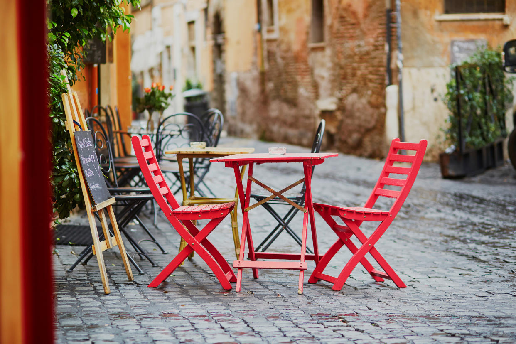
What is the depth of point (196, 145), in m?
10.646
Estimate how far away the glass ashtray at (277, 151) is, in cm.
927.4
